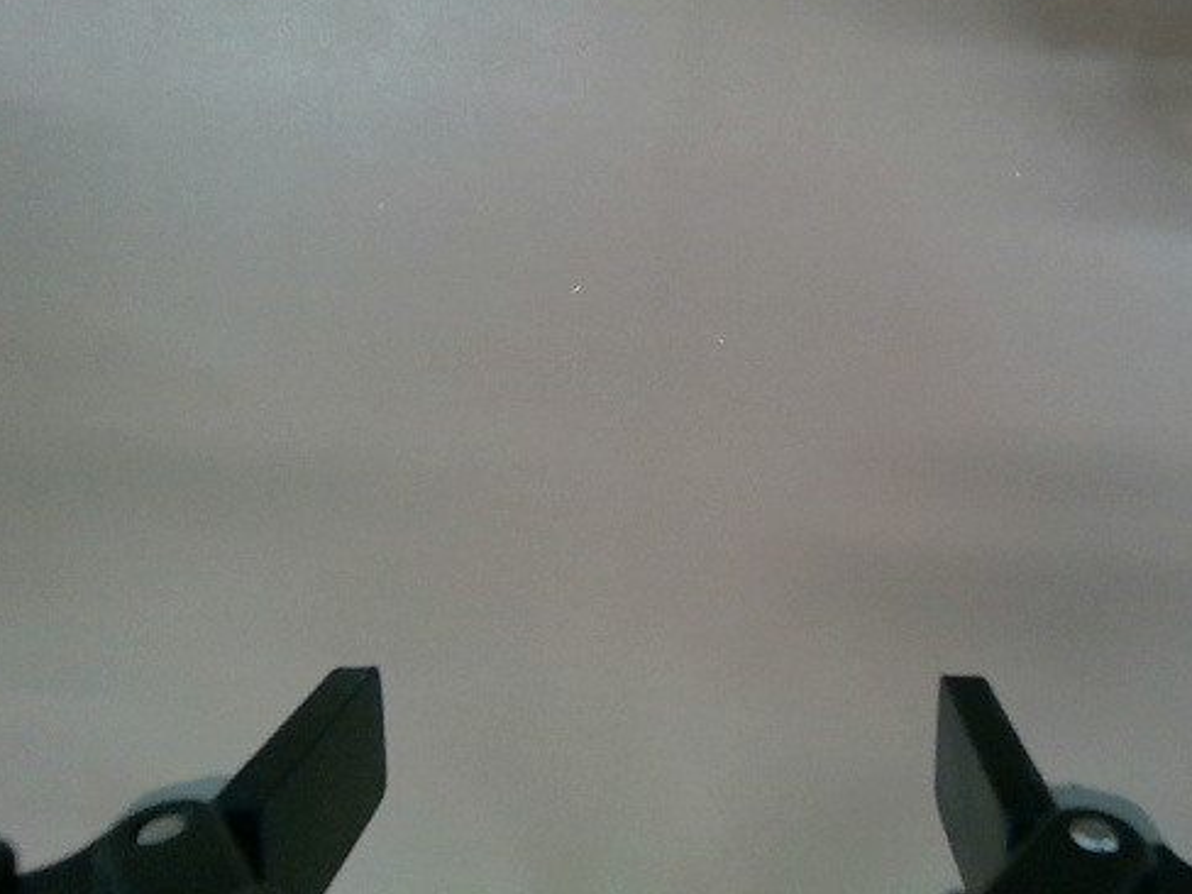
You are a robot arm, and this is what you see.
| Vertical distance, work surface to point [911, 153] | 0 mm |
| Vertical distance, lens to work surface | 594 mm |
